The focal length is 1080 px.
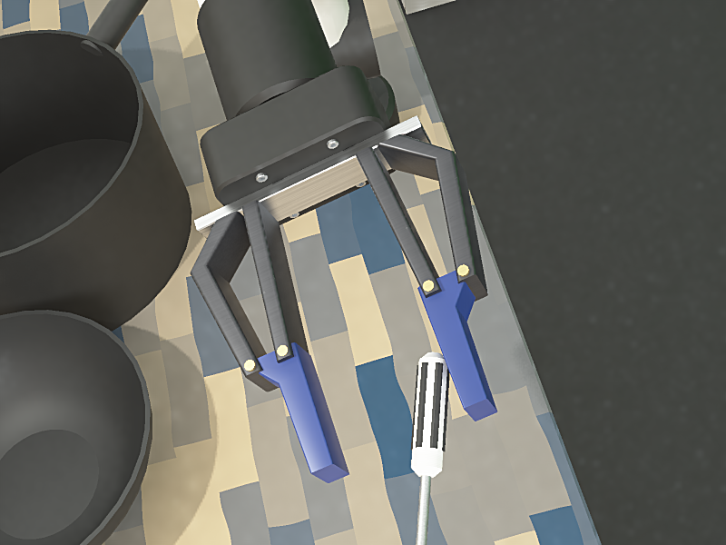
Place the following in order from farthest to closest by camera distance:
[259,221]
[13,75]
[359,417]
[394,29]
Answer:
[394,29]
[13,75]
[359,417]
[259,221]

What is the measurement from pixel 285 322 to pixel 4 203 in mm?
464

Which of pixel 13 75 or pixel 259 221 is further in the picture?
pixel 13 75

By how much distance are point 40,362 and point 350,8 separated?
309 millimetres

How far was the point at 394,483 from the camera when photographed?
654mm

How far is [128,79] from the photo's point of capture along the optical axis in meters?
0.752

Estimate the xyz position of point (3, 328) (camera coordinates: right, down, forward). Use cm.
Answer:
(-23.2, 3.6, 69.8)

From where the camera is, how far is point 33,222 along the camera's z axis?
816 mm

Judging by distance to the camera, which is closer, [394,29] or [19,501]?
[19,501]

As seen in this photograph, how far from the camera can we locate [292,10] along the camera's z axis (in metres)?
0.494

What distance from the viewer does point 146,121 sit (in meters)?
0.709

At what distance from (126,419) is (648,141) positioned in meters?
1.089

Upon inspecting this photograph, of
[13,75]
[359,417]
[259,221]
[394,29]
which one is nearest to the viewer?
[259,221]

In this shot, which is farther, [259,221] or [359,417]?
[359,417]

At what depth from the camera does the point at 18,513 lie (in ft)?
2.238

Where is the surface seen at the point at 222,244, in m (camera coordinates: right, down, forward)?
(-0.061, -0.012, 0.471)

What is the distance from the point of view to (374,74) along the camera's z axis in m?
0.731

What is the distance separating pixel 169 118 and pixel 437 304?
0.487 m

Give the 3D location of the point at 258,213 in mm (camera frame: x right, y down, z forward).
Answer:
(-45, -25, 466)

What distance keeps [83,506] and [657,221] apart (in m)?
1.028

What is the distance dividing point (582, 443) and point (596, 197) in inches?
14.96

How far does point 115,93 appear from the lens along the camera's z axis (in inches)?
31.20

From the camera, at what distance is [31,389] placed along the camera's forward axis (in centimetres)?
71.8
